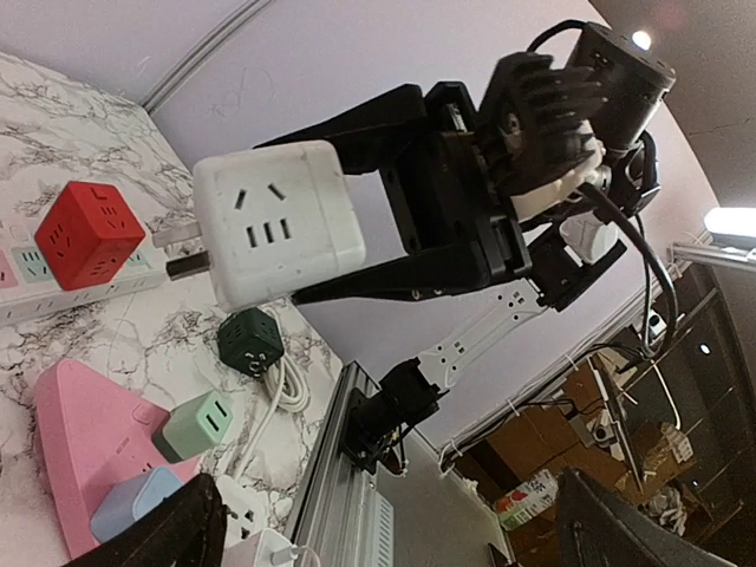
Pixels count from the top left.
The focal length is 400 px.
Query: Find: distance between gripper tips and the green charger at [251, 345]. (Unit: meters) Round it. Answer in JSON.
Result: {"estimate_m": 0.36}
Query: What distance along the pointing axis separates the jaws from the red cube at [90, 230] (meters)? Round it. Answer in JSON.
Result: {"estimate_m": 0.16}
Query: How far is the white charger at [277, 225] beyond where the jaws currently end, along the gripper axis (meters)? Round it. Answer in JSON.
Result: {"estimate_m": 0.07}
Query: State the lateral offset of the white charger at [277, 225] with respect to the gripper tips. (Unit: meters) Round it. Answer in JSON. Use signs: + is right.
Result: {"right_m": -0.04}
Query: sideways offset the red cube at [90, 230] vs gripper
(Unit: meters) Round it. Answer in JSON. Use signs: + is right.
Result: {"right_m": -0.21}
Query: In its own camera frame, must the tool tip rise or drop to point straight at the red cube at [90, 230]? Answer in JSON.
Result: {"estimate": "up"}
